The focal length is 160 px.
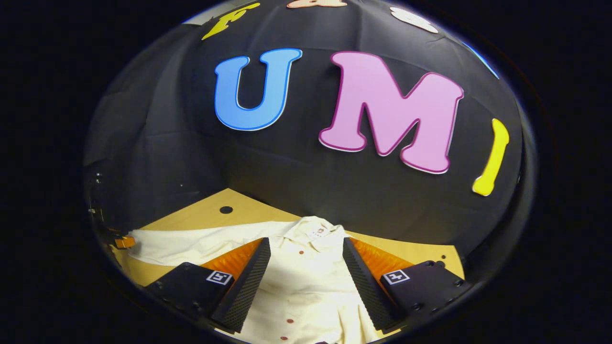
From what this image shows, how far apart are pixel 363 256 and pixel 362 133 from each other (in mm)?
318

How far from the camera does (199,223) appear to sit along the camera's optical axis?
0.408 m

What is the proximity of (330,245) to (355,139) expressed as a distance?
35.0cm

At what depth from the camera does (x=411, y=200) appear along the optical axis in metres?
0.367

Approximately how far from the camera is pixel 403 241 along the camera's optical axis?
0.443 metres

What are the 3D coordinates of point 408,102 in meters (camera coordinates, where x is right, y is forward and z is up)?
(0.236, 0.260, 0.196)

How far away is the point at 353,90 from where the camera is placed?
0.296 metres

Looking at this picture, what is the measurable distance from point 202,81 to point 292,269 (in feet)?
2.432

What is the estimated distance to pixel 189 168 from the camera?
1.775ft

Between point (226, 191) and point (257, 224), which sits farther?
point (226, 191)

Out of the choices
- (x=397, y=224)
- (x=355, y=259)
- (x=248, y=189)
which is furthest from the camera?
(x=248, y=189)

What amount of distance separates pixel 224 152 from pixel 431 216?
0.800m

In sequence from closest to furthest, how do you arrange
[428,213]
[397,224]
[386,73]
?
[386,73], [428,213], [397,224]

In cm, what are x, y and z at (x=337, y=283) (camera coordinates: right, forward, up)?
(7.2, 27.0, -28.7)

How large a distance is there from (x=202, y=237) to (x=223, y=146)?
382mm

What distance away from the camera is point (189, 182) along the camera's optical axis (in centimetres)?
58.3

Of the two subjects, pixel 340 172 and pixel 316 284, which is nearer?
pixel 316 284

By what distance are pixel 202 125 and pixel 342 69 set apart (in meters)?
0.522

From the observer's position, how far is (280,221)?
20.13 inches

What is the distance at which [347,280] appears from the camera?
10.90 inches

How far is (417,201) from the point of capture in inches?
14.25

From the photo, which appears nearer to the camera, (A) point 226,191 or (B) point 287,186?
(B) point 287,186

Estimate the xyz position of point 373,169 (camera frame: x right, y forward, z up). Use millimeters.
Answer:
(171, 372, 19)
